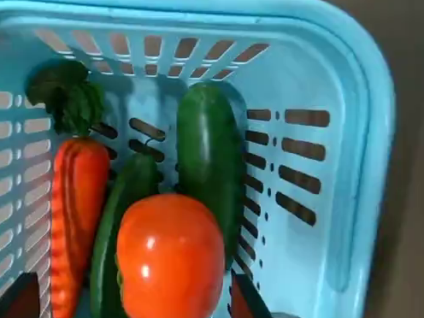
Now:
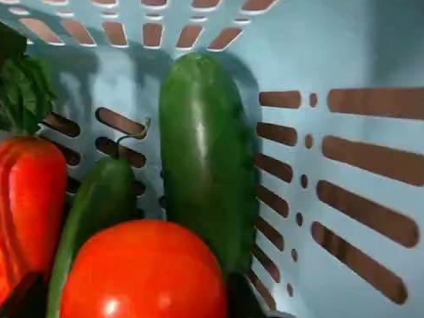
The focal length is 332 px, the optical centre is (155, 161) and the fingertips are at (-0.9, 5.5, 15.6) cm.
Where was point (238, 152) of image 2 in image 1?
[230, 150]
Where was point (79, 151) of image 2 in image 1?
[116, 149]
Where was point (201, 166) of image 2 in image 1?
[205, 159]
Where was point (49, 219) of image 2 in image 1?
[95, 196]
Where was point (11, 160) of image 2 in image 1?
[74, 153]
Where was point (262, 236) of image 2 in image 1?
[247, 209]
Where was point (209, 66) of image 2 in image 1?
[212, 91]
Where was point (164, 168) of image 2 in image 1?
[179, 161]
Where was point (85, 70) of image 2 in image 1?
[123, 91]
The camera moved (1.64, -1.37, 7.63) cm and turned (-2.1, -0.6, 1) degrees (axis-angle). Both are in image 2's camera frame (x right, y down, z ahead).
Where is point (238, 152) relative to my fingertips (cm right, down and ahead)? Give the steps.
Same point in image 1: (230, 150)
Lens distortion: small
Corrected for the turn = (230, 150) rotated by (2.1, 0.6, -1) degrees = (234, 136)
Parallax in y = 136 - 152 = -16 px
Pixels from centre = 136 - 161 = -25 px
Depth = (focal length * move down - pixels from centre * move ahead) / parallax = (332 * (-1.37) - (-25) * 7.63) / (-16) = (-454.84 - (-190.75)) / (-16) = -264.09 / (-16) = 16.5 cm
Right of the camera = (x - centre x) * depth / focal length = (238 - 155) * 16.5 / 332 = 4.1 cm
Down from the camera = (y - centre y) * depth / focal length = (152 - 161) * 16.5 / 332 = -0.4 cm
Offset = (right, down, depth) - fingertips = (4.1, -0.4, 16.5) - (-0.9, 5.5, 15.6) = (5.0, -5.9, 0.9) cm
Between the fingers? no
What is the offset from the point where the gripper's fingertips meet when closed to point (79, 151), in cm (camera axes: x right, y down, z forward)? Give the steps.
Same point in image 1: (116, 149)
Lens distortion: small
Corrected for the turn = (116, 149) rotated by (2.1, 0.6, -1) degrees = (119, 137)
Parallax in x = 119 - 79 = 40 px
Pixels from centre = 119 - 155 = -36 px
Depth = (focal length * move right - pixels from centre * move ahead) / parallax = (332 * 1.64 - (-36) * 7.63) / 40 = (544.48 - (-274.68)) / 40 = 819.16 / 40 = 20.5 cm
Right of the camera = (x - centre x) * depth / focal length = (79 - 155) * 20.5 / 332 = -4.7 cm
Down from the camera = (y - centre y) * depth / focal length = (151 - 161) * 20.5 / 332 = -0.6 cm
Offset = (right, down, depth) - fingertips = (-4.7, -0.6, 20.5) - (-0.9, 5.5, 15.6) = (-3.8, -6.1, 4.9) cm
Between the fingers? no
